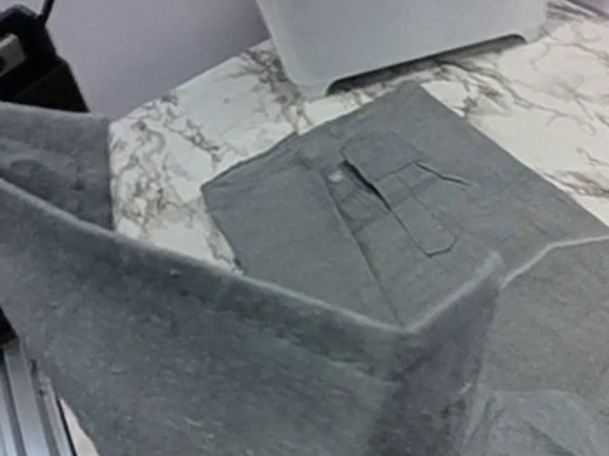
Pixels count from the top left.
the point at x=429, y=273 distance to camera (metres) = 0.443
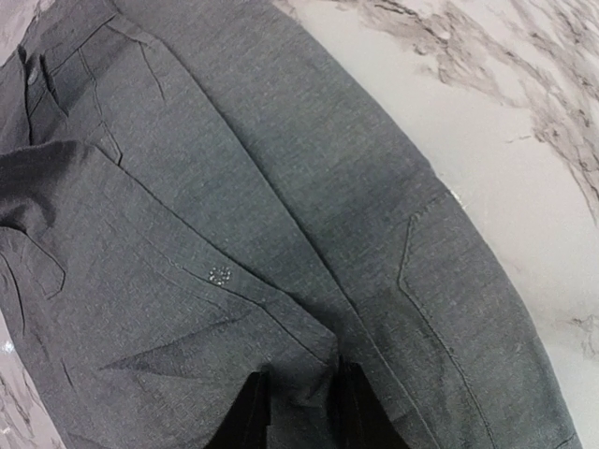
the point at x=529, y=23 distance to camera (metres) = 0.102
